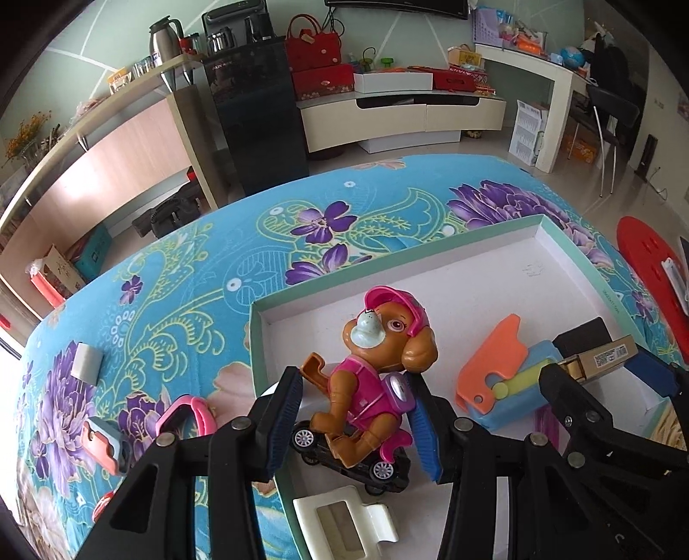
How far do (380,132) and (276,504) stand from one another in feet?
4.559

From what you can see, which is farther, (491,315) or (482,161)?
(482,161)

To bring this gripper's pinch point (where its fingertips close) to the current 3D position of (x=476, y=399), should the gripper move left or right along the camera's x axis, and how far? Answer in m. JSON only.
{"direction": "right", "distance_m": 0.073}

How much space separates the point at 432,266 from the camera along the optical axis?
0.697 feet

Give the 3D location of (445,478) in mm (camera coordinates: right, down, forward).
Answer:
(29, 52, 62)

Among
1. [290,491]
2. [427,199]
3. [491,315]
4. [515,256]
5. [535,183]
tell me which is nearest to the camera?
[290,491]

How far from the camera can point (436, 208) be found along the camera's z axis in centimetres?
25.8

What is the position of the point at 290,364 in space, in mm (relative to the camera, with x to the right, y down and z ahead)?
(-43, 43, 182)

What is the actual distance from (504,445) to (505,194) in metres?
0.310

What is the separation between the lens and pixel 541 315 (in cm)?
17.8

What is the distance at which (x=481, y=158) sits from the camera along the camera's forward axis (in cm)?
33.4

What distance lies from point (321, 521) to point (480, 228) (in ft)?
0.782

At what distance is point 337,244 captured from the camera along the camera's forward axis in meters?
0.243

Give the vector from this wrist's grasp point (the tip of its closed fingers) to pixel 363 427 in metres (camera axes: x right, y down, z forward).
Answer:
(0.005, 0.012, -0.037)

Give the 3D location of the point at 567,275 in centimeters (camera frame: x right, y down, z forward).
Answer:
(21.7, -2.8, 19.6)

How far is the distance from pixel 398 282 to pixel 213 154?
1.200 m

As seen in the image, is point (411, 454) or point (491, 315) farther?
point (491, 315)

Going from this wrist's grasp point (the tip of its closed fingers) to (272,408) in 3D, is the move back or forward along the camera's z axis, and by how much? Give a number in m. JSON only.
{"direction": "back", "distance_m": 0.047}

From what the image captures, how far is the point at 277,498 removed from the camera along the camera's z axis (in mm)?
130

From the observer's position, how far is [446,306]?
0.638ft

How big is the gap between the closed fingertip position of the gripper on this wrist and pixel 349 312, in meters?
0.076

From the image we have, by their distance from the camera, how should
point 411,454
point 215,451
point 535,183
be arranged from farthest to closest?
point 535,183 > point 411,454 > point 215,451

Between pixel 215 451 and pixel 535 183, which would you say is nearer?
pixel 215 451

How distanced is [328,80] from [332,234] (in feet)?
4.025

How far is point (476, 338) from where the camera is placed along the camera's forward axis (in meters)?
0.176

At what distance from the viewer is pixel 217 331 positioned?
204mm

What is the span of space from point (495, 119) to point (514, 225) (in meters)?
1.674
